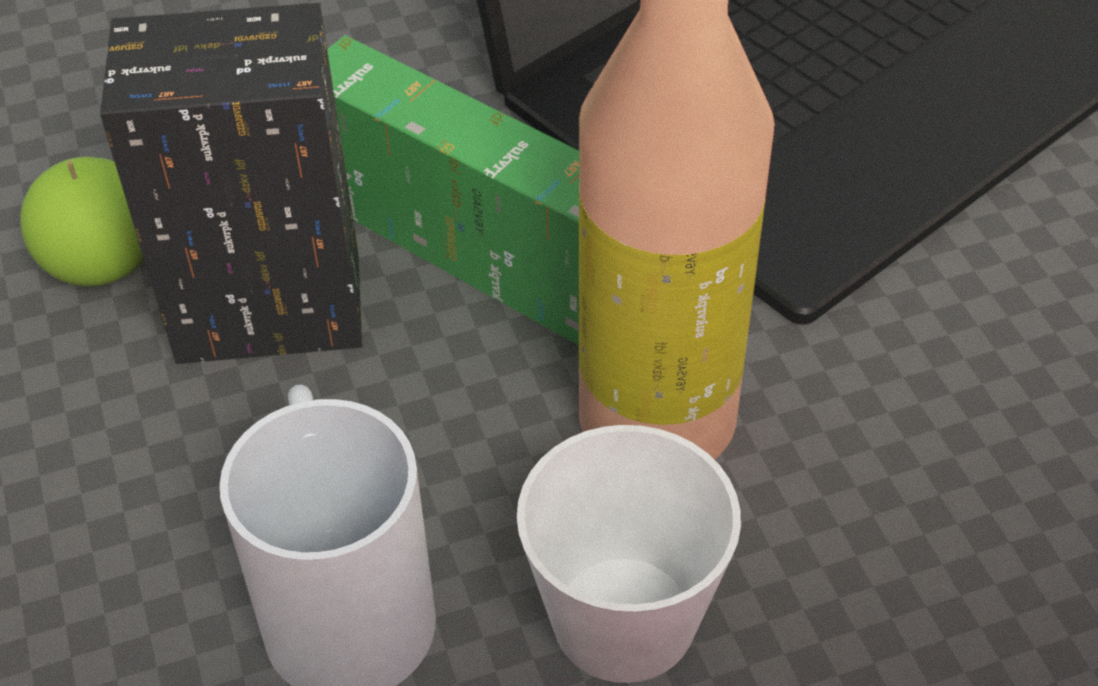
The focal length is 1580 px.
Looking at this photo, what's the depth of the cup at (627, 545)?
=> Around 0.695 m
What depth does the camera see the box at (461, 184) at?
=> Around 0.760 m
What's the distance between the mug at (324, 505) and pixel (133, 108)?
=> Around 0.185 m
